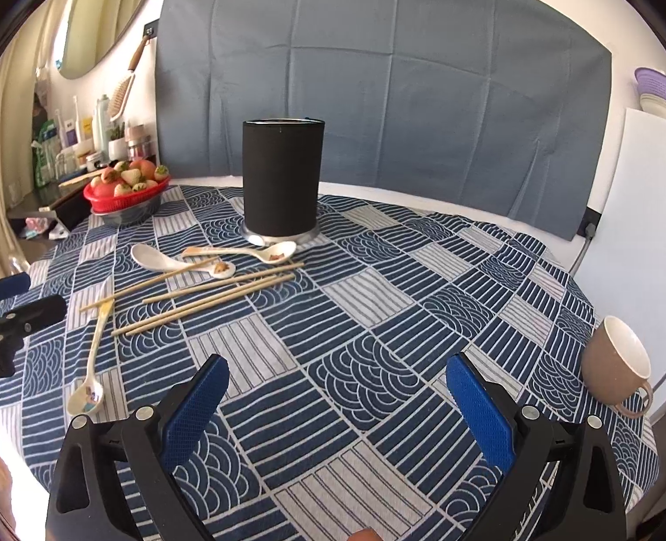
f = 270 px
Comparing the point at (292, 79) and the point at (225, 495), the more distant object is the point at (292, 79).
Measured from the camera, the point at (315, 307) is 0.264 m away.
From the viewpoint of this photo, the point at (294, 444) is 0.150 m away.
